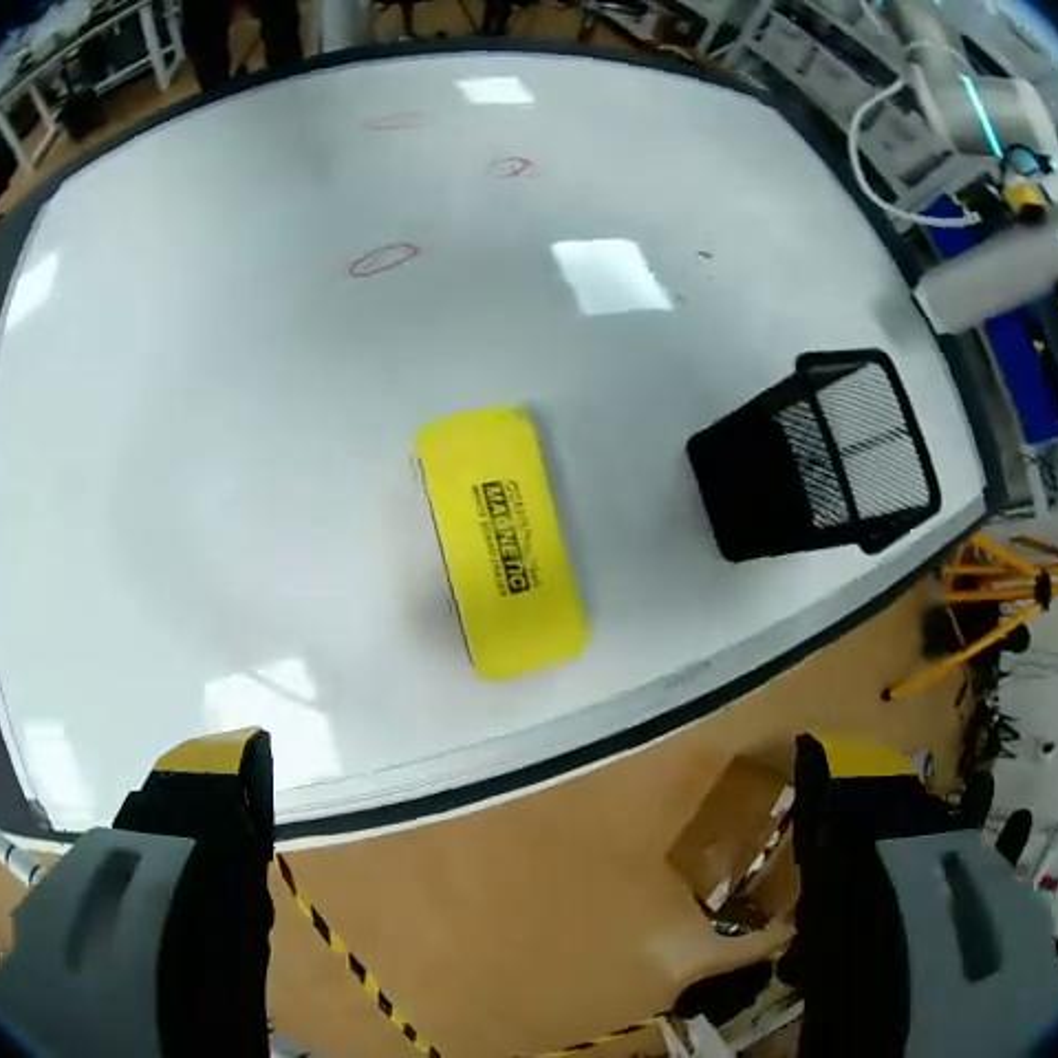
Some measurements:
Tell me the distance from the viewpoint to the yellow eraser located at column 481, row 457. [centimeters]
19 cm

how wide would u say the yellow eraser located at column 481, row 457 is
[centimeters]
5 cm

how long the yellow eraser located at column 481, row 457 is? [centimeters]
11 cm

